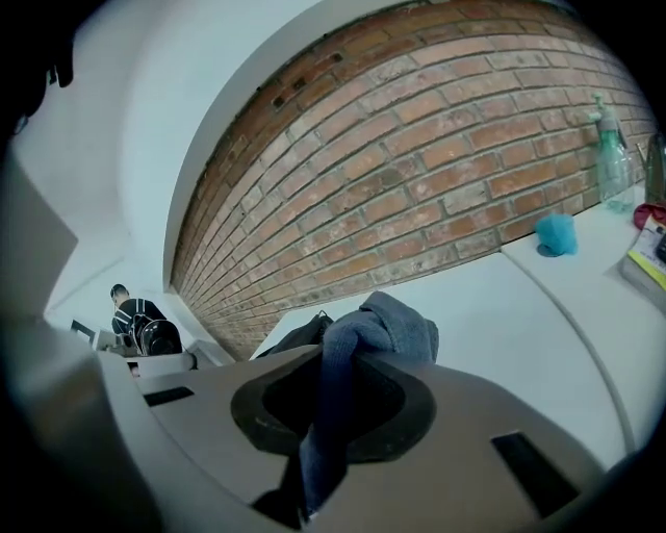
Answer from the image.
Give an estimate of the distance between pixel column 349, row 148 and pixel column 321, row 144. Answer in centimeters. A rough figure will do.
8 centimeters.
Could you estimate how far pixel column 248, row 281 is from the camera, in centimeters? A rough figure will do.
70 centimeters.
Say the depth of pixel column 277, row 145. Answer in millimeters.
367 millimeters.
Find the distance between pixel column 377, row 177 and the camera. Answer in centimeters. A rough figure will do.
34 centimeters.
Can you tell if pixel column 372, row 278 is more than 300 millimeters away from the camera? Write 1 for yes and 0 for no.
1
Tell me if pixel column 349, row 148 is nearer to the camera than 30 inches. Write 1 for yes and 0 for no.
1
